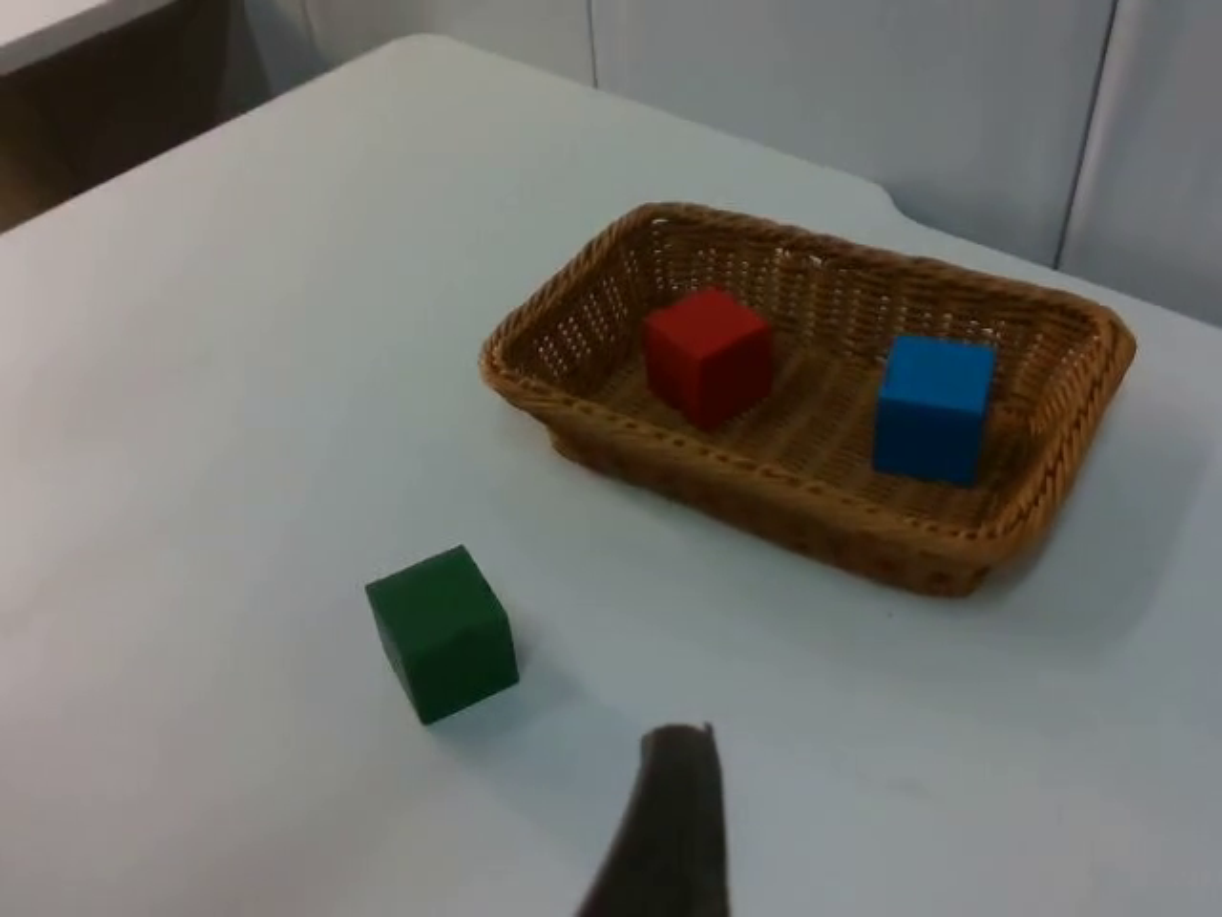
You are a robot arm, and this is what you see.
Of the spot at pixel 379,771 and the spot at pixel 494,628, the spot at pixel 494,628 is higher.
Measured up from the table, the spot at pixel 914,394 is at 63mm.
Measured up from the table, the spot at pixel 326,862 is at 0mm.
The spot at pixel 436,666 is 36mm above the table.
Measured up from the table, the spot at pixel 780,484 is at 64mm.
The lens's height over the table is 433mm.
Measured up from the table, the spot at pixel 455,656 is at 36mm.
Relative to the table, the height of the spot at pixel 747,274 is 39mm.
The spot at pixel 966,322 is 45mm above the table.
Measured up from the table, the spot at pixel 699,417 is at 20mm.
